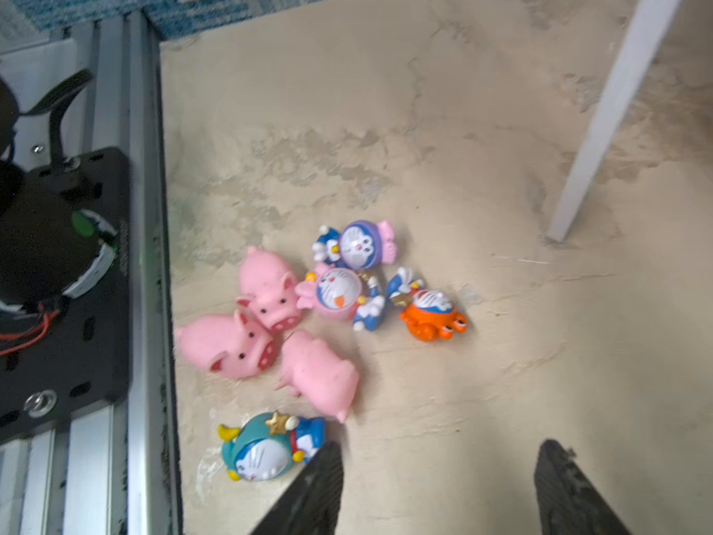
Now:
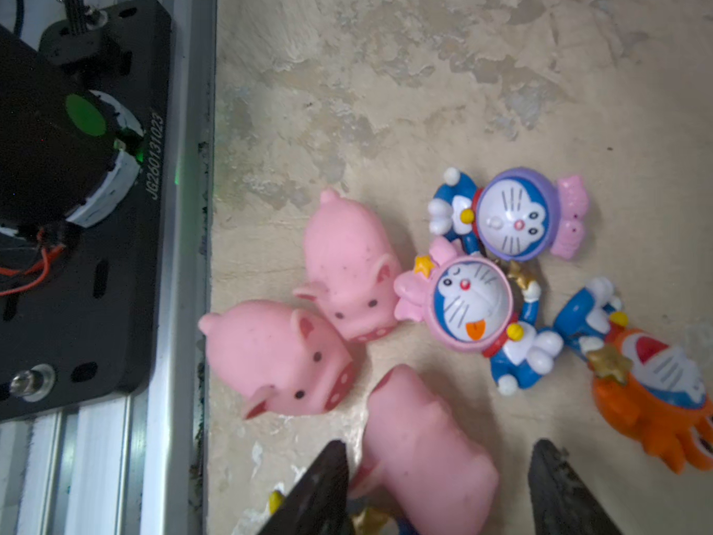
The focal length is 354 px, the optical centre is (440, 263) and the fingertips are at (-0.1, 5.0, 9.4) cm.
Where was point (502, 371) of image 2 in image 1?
[357, 322]
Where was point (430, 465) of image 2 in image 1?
[316, 363]
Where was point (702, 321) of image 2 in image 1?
[466, 285]
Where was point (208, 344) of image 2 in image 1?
[180, 342]
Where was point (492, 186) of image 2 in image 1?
[345, 231]
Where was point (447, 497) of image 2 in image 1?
[325, 378]
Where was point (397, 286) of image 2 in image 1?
[297, 289]
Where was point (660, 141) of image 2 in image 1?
[443, 200]
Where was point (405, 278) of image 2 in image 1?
[301, 285]
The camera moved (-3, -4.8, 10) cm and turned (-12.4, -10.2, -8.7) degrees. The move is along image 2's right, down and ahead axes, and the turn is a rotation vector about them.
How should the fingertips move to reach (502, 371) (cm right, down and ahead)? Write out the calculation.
In image 1: (357, 322)
Lens distortion: small
Without the rotation = (357, 322) rotated by (12.4, 10.2, 8.7) degrees = (420, 236)
Parallax in y = 236 - 371 = -135 px
Pixels from centre = 236 - 263 = -27 px
Depth = (focal length * move down - pixels from centre * move ahead) / parallax = (354 * (-4.8) - (-27) * 10) / (-135) = (-1699.2 - (-270)) / (-135) = -1429.2 / (-135) = 10.6 cm
Right of the camera ≈ 1.9 cm
Down from the camera ≈ 3.0 cm
From the fingertips = (right, down, depth) - fingertips = (1.9, 3.0, 10.6) - (-0.1, 5.0, 9.4) = (2.0, -2.0, 1.2) cm
Between the fingers? no
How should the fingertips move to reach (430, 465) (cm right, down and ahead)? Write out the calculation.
In image 1: (316, 363)
Lens distortion: small
Without the rotation = (316, 363) rotated by (12.4, 10.2, 8.7) degrees = (379, 268)
Parallax in y = 268 - 465 = -197 px
Pixels from centre = 268 - 263 = 5 px
Depth = (focal length * move down - pixels from centre * move ahead) / parallax = (354 * (-4.8) - 5 * 10) / (-197) = (-1699.2 - 50) / (-197) = -1749.2 / (-197) = 8.9 cm
Right of the camera ≈ -0.3 cm
Down from the camera ≈ 4.8 cm
From the fingertips = (right, down, depth) - fingertips = (-0.3, 4.8, 8.9) - (-0.1, 5.0, 9.4) = (-0.2, -0.2, -0.5) cm
Between the fingers? yes
